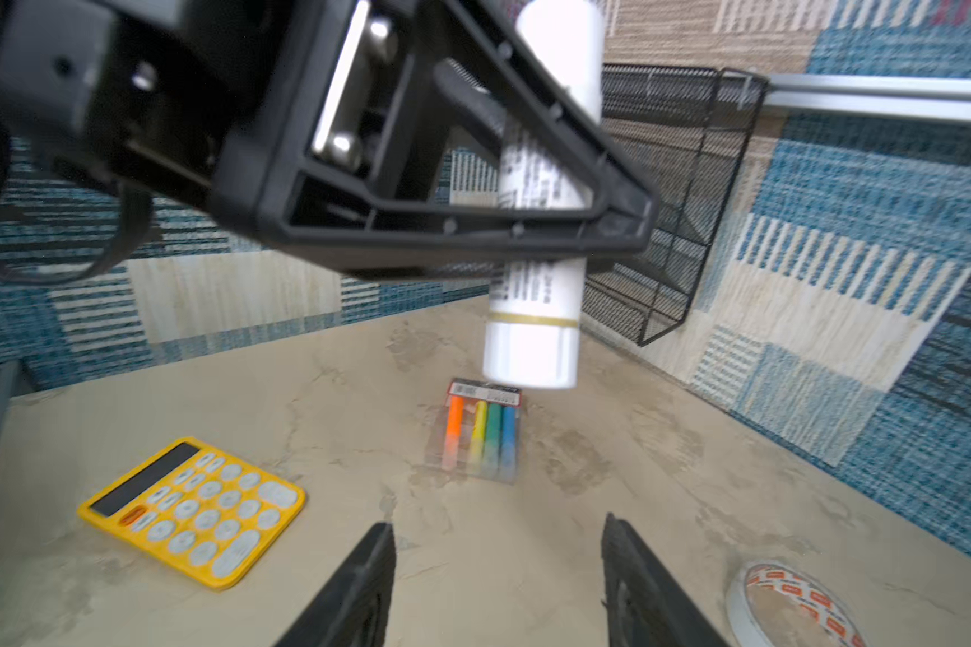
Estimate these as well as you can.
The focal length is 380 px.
> Pulling the yellow calculator to centre it in the picture: is the leading edge its right or left side?
right
> To push the yellow calculator off the nearer of the photo's left and right edges, which side of it do I poke, right or left?
right
